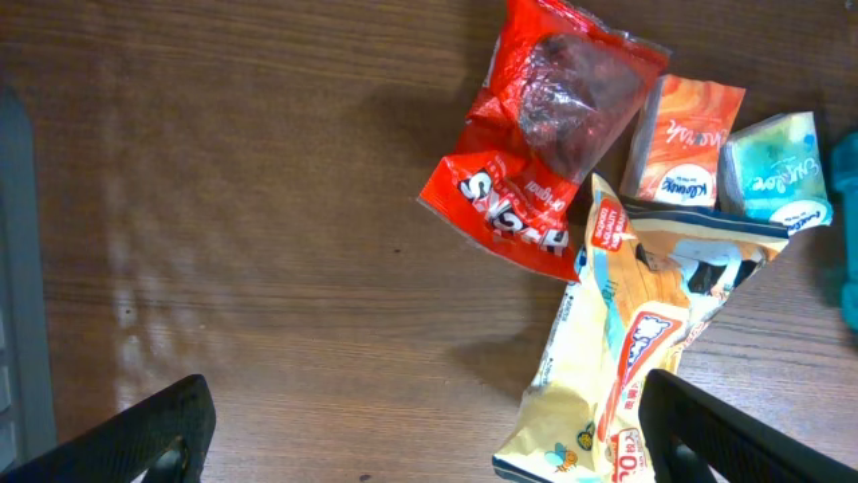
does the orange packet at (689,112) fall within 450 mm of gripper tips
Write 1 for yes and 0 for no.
1
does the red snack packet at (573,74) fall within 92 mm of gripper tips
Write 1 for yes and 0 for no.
0
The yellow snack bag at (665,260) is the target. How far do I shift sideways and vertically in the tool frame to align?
131 mm right, 43 mm down
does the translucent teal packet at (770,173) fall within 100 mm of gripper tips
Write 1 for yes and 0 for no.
0
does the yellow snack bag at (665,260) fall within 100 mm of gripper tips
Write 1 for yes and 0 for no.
0
